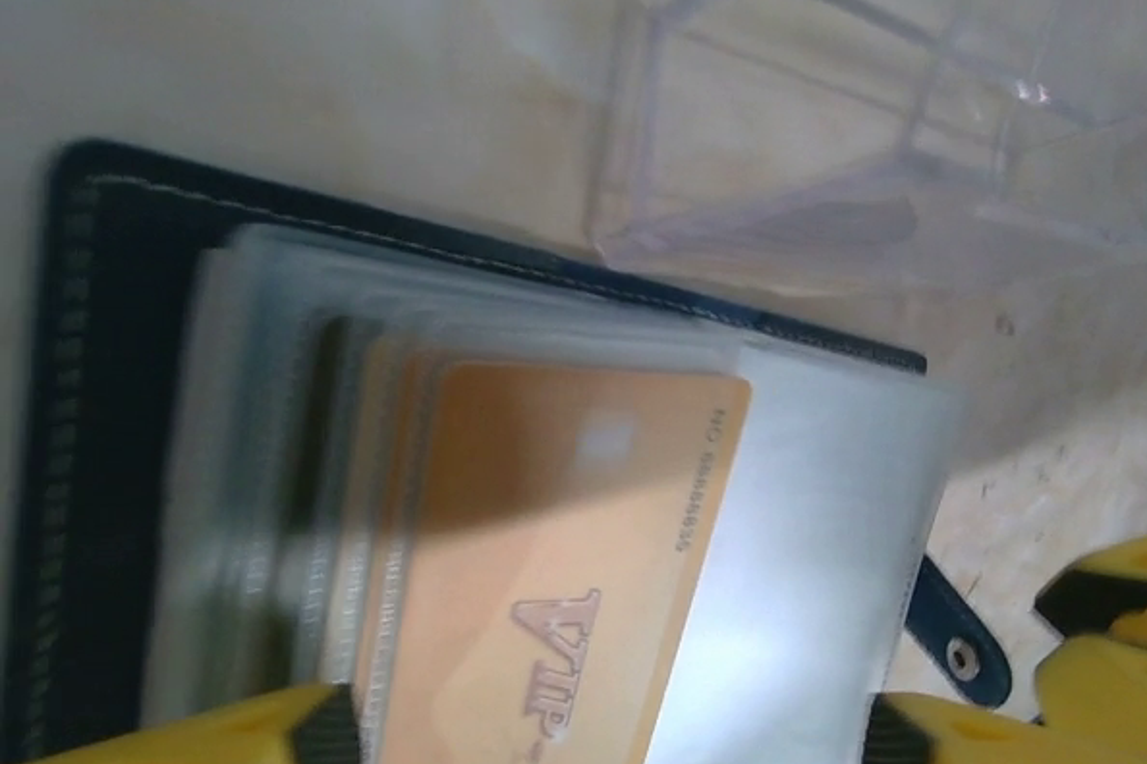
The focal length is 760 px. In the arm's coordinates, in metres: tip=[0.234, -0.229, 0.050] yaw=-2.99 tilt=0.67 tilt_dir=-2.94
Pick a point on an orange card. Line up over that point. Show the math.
Orange card: at (541, 635)
Spot straight below the gripper: (509, 629)
Offset right in the image: about 0.005 m
Offset up in the image: about -0.004 m
Image right, in the arm's axes = (cos(yaw), sin(yaw)) = (cos(-2.99), sin(-2.99)) = (-0.989, -0.151)
Image up, in the arm's axes = (-sin(yaw), cos(yaw)) = (0.151, -0.989)
Move = offset right * image right + offset up * image up = 0.005 * (-0.989, -0.151) + (-0.004) * (0.151, -0.989) = (-0.006, 0.003) m
New position = tip + move = (0.234, -0.229) + (-0.006, 0.003) = (0.228, -0.226) m
Length of the move = sqrt((-0.006)^2 + 0.003^2) = 0.007 m
Lined up to begin with (within 0.02 m)? 0.007 < 0.02, so yes
